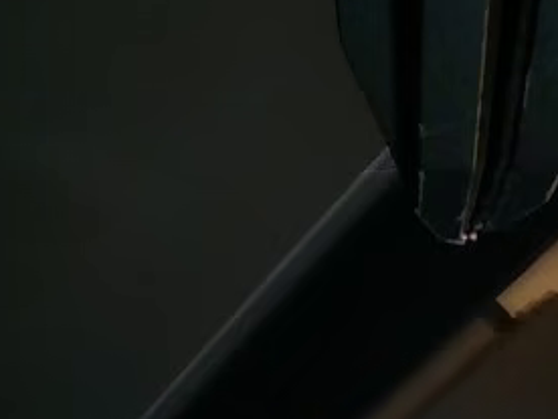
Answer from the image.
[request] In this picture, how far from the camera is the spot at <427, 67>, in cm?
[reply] 7.9 cm
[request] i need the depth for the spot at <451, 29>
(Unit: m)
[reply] 0.075 m
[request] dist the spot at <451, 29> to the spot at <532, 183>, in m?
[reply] 0.022 m
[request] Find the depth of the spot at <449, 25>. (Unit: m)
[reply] 0.075 m
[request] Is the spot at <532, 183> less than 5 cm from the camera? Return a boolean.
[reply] false
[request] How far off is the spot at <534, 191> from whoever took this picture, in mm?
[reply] 88 mm
